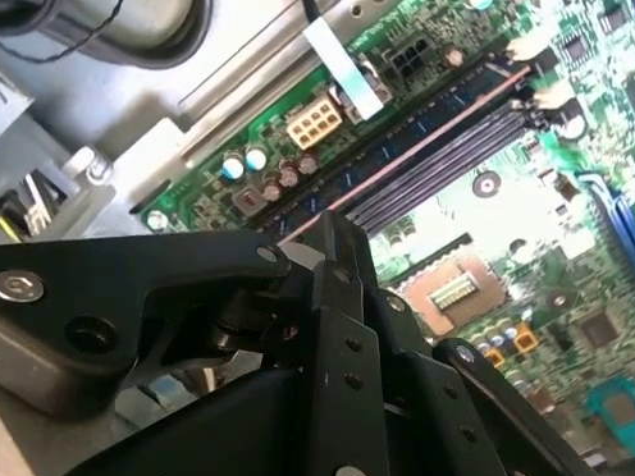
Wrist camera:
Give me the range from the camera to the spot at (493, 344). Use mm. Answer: 248
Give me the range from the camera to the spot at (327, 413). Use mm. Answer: 71
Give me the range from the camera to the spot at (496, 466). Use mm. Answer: 77
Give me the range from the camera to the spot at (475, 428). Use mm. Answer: 84
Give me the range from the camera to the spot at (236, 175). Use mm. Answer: 197
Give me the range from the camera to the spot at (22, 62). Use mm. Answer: 195
